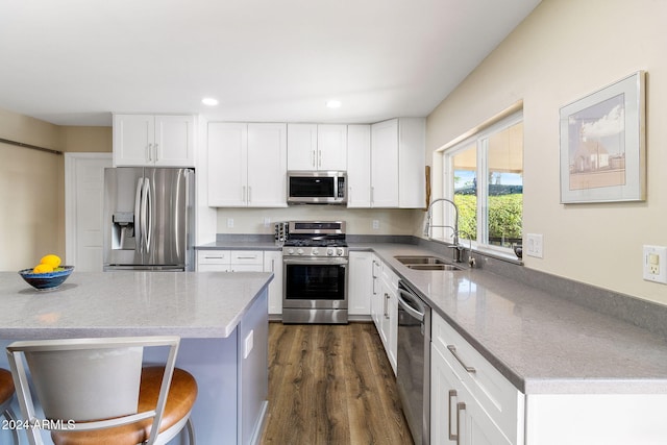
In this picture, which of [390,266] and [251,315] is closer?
[251,315]

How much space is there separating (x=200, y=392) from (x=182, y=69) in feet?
7.36

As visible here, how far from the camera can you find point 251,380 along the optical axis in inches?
65.9

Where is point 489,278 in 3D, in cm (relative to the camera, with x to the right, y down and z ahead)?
(91, 33, 192)

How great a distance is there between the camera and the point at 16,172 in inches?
142

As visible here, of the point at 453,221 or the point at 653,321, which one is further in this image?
the point at 453,221

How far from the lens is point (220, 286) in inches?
65.6

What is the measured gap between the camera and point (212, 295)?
1476mm

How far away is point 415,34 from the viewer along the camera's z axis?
1946 mm

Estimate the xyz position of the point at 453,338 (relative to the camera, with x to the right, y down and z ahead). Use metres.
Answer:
(0.45, 0.43, 1.22)

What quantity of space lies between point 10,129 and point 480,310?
15.9 ft

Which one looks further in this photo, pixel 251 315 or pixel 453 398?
pixel 251 315

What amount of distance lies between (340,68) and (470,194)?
150 centimetres

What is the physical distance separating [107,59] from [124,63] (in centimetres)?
10

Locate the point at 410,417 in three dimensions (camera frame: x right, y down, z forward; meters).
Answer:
(0.43, 1.09, 1.83)

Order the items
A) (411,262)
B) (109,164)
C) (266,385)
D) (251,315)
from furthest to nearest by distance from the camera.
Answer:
(109,164) > (411,262) > (266,385) > (251,315)

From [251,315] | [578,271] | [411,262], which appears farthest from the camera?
[411,262]

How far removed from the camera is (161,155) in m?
3.59

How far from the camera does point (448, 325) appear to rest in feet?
4.18

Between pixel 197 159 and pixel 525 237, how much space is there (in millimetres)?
3242

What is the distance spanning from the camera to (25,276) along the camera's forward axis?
1493 millimetres

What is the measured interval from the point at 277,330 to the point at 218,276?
174 cm

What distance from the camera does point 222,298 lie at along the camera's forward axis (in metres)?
1.42
